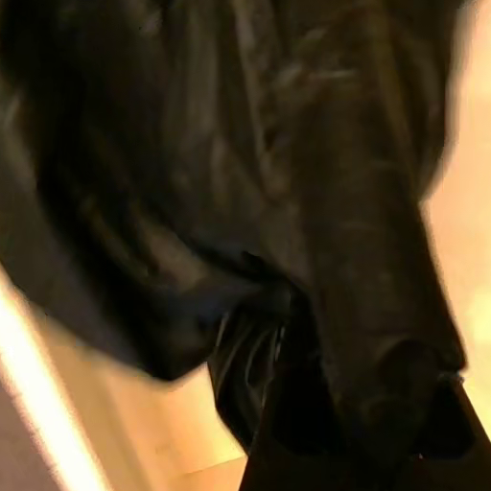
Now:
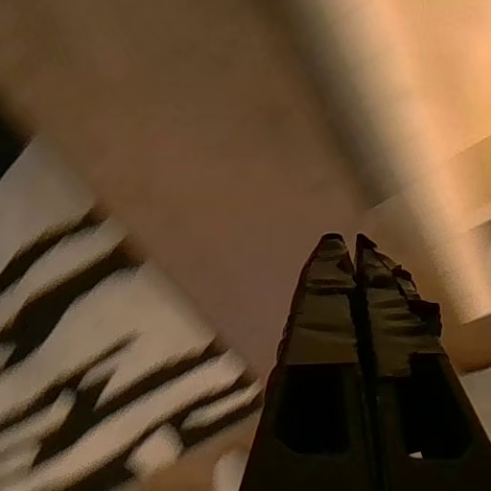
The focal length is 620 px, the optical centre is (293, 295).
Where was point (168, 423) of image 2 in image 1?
out of view
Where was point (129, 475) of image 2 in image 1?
out of view
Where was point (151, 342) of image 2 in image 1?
out of view
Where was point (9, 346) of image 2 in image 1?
out of view
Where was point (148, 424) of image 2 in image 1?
out of view
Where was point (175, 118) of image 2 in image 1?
hidden
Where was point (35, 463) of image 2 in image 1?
out of view
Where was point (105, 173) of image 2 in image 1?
out of view
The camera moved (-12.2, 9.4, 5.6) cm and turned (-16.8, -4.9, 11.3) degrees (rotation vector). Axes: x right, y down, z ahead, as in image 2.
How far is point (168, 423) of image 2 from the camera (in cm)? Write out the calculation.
Same point in image 1: out of view, so can't triangulate
Depth ≈ 91.2 cm
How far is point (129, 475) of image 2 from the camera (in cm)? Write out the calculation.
Same point in image 1: out of view, so can't triangulate
Depth ≈ 95.1 cm
